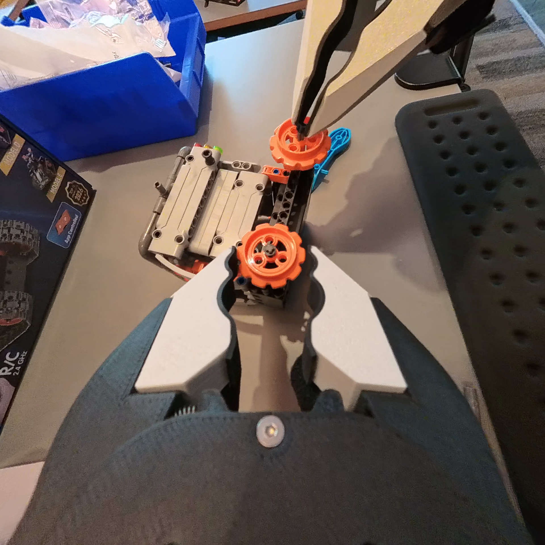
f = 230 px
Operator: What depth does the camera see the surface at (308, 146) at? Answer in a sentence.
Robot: The surface at (308, 146) has a depth from the camera of 0.148 metres.
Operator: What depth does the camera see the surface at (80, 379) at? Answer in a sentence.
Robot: The surface at (80, 379) has a depth from the camera of 0.227 metres.
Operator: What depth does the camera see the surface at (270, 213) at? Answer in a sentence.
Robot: The surface at (270, 213) has a depth from the camera of 0.176 metres.
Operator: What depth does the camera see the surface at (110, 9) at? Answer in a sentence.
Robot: The surface at (110, 9) has a depth from the camera of 0.323 metres.
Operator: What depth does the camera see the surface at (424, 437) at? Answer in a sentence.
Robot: The surface at (424, 437) has a depth from the camera of 0.052 metres.
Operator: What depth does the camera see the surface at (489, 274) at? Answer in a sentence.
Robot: The surface at (489, 274) has a depth from the camera of 0.180 metres.
